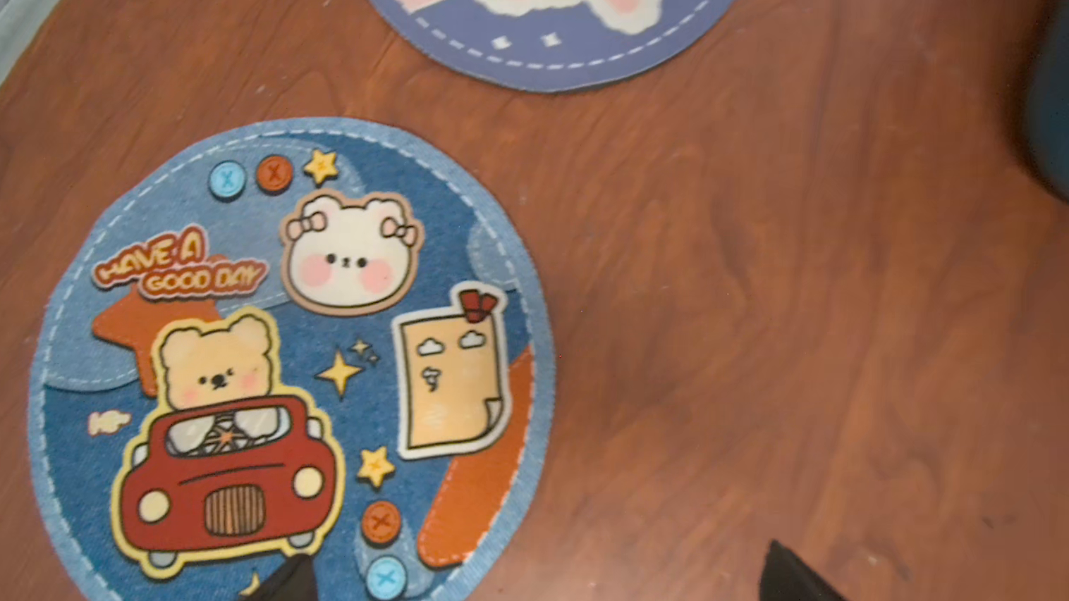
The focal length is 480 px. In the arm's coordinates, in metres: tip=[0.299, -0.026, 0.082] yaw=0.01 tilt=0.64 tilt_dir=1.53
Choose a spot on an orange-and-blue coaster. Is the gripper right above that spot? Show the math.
Orange-and-blue coaster: pixel (292, 367)
Going straight down, the gripper lands at: (537, 487)
Gap right in the picture: about -0.087 m
Gap up in the picture: about 0.039 m
Picture right, in the arm's axes = (cos(yaw), sin(yaw)) = (cos(0.01), sin(0.01)) = (1.000, 0.010)
Picture up, in the arm's axes = (-sin(yaw), cos(yaw)) = (-0.010, 1.000)
Move = gap right * picture right + gap up * picture up = -0.087 * (1.000, 0.010) + 0.039 * (-0.010, 1.000) = (-0.087, 0.038) m
Goal = tip + move = (0.299, -0.026) + (-0.087, 0.038) = (0.212, 0.012) m
Length of the move = sqrt((-0.087)^2 + 0.038^2) = 0.095 m
Lined up (within 0.02 m)? 0.095 >= 0.02, so no
